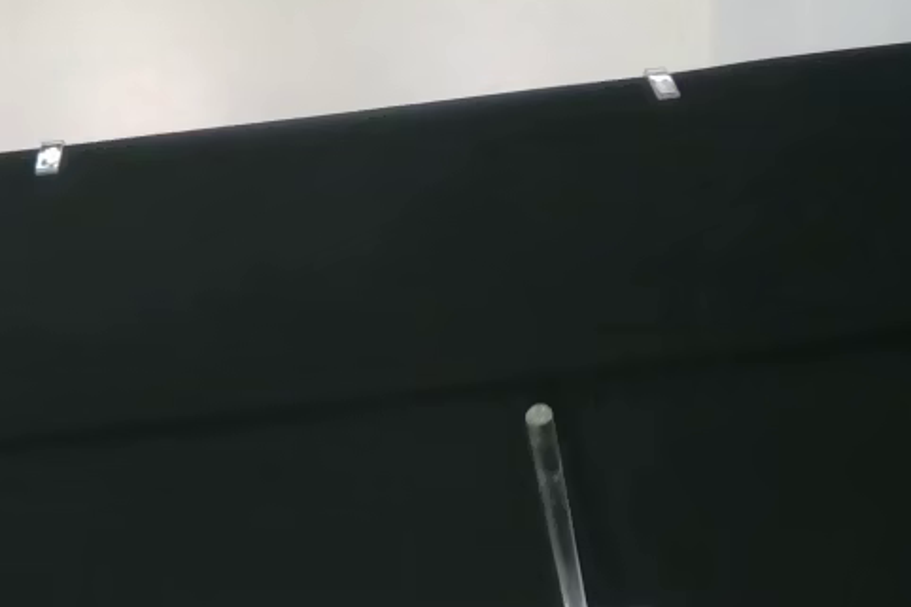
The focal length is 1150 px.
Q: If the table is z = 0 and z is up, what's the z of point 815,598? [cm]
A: 0cm
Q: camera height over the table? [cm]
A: 48cm
